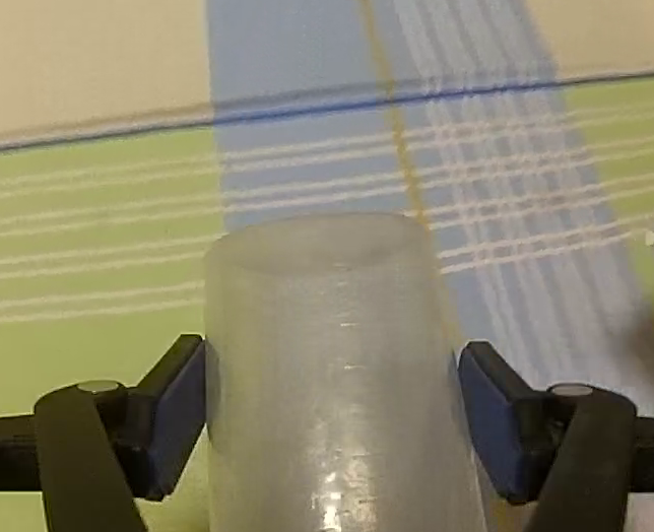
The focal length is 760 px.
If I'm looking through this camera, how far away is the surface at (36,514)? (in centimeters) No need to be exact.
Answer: Roughly 22 centimeters.
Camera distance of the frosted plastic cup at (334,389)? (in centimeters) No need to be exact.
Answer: Depth: 14 centimeters.
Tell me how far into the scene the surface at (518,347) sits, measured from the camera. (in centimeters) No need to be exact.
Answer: Its depth is about 25 centimeters.
